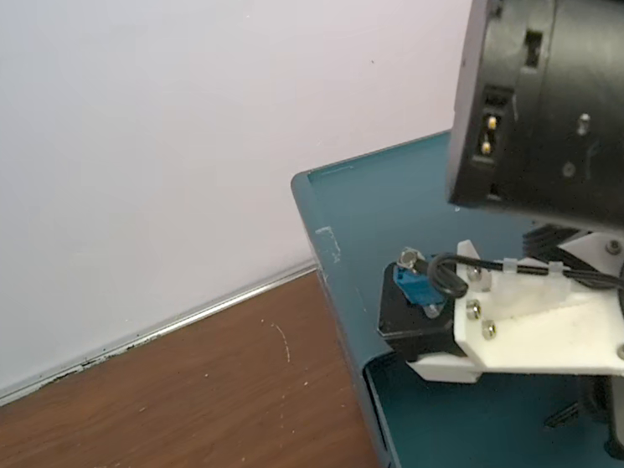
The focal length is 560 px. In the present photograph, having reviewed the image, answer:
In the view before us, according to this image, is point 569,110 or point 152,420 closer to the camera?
point 569,110

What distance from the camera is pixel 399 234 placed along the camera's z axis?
336mm

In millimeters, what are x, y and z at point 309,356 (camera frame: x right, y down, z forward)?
(3, 121, 598)

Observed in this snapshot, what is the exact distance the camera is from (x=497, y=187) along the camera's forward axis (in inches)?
4.37

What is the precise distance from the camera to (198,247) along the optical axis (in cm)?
71.0

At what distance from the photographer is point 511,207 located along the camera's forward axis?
4.46 inches

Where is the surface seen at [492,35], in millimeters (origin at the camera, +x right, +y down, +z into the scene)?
(34, -34, 101)

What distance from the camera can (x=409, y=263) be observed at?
196 millimetres

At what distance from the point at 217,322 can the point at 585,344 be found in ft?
1.79

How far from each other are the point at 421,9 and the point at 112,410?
1.702ft

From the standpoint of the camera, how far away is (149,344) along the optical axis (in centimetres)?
68.3

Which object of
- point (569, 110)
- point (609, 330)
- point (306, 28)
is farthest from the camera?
point (306, 28)

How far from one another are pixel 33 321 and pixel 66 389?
0.261 feet

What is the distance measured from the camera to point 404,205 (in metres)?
0.36

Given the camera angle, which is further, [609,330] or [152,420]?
[152,420]

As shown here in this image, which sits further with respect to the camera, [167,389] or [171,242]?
[171,242]

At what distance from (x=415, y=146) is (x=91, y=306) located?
0.44 meters

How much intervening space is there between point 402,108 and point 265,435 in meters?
0.40

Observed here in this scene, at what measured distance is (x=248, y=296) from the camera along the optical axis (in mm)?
718

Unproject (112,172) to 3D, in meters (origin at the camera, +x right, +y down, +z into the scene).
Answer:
(-0.188, -0.055, 0.644)

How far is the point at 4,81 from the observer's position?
1.914 ft

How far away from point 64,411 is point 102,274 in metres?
0.14

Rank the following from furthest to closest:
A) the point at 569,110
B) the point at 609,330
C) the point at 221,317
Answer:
the point at 221,317
the point at 609,330
the point at 569,110
